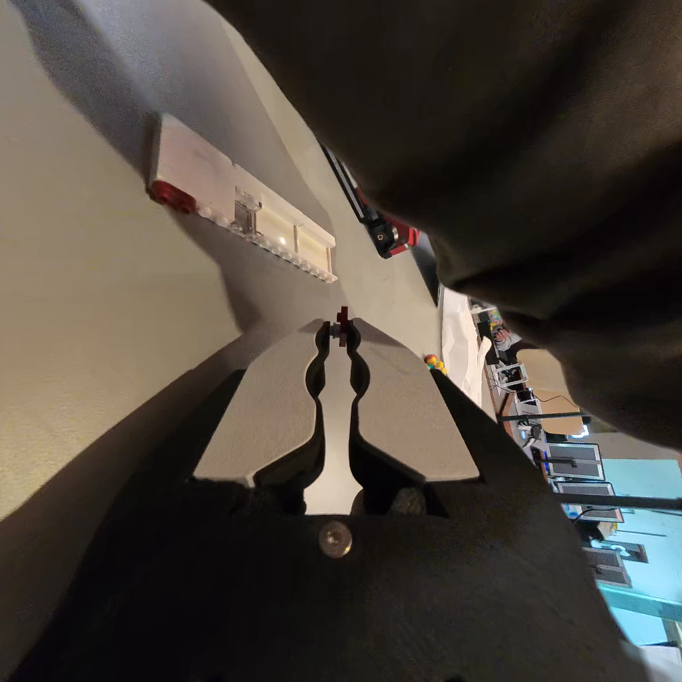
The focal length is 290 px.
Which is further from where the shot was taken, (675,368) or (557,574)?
(675,368)

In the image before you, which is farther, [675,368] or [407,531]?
[675,368]

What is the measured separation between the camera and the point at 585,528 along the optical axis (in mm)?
2247

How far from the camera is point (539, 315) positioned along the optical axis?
106mm

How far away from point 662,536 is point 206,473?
319.97 inches

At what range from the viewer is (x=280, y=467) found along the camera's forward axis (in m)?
0.066

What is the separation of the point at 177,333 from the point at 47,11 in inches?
4.42

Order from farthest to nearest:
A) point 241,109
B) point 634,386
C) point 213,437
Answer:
point 241,109, point 634,386, point 213,437

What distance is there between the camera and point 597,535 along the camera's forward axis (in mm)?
2344

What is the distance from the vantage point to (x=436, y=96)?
69mm

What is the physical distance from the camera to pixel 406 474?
0.064 m

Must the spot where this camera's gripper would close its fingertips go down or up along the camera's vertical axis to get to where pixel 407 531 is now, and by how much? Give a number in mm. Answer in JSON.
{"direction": "down", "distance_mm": 42}

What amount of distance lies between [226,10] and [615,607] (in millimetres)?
8347

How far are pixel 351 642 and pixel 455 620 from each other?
0.60 inches

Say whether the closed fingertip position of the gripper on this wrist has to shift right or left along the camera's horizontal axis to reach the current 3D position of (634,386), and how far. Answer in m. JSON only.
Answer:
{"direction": "right", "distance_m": 0.107}

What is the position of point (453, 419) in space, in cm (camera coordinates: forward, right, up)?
(7.7, 3.1, -2.1)

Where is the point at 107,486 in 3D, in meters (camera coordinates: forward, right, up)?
(0.081, -0.066, -0.041)

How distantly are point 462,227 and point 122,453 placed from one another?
0.127 metres

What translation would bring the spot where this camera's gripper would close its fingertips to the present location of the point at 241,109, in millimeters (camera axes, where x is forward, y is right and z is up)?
(17, -56, 122)

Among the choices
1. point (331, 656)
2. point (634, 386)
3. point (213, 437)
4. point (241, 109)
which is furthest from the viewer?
point (241, 109)

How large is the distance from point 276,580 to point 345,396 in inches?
5.55

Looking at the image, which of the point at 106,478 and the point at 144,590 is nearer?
the point at 144,590

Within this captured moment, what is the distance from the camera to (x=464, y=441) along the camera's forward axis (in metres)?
0.072

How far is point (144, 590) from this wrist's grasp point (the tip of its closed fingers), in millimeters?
115

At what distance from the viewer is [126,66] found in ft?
0.368

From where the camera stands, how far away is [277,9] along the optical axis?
0.068m

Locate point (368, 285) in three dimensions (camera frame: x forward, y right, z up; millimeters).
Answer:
(249, 24, 48)
